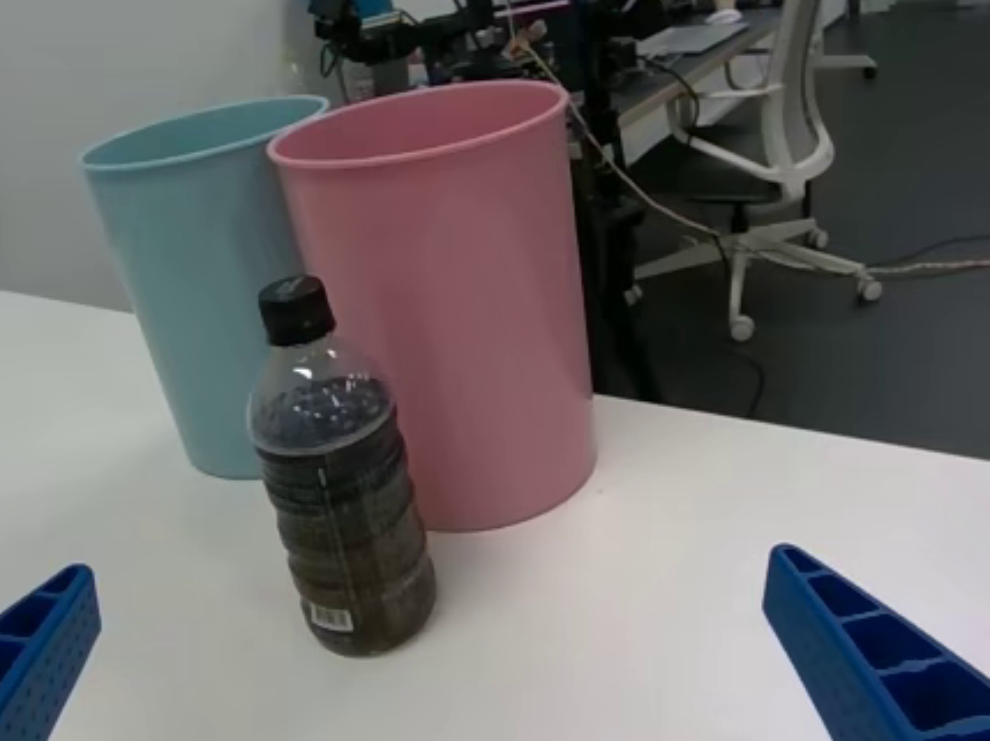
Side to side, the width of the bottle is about 6.4 centimetres.
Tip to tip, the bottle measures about 18.4 centimetres.
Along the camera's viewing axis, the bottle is 39.3 centimetres out.
